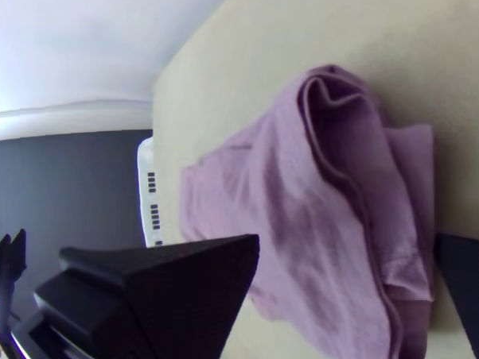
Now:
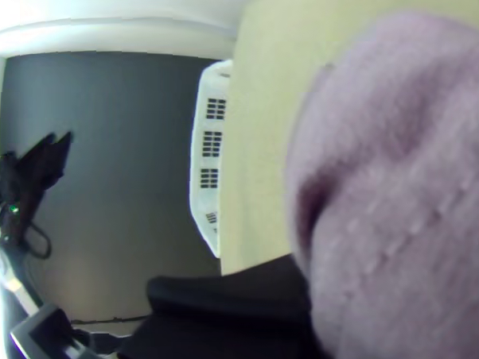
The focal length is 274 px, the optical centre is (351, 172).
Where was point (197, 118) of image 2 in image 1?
[141, 191]
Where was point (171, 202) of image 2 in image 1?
hidden
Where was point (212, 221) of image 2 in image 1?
hidden
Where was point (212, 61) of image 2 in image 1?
[148, 134]
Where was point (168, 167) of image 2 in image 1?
[129, 240]
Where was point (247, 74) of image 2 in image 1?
[162, 151]
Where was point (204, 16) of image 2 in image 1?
[129, 92]
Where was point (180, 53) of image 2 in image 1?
[119, 127]
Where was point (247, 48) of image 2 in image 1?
[159, 125]
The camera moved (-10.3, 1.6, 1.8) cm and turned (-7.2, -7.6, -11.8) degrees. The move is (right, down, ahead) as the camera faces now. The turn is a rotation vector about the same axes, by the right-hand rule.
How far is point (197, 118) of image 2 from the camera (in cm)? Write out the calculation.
Match in image 1: (141, 191)
Lens distortion: too large to triangulate
Depth by eye ≈ 89.1 cm
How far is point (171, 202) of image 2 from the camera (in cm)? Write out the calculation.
Match in image 1: hidden, so can't triangulate
Depth by eye ≈ 136.8 cm
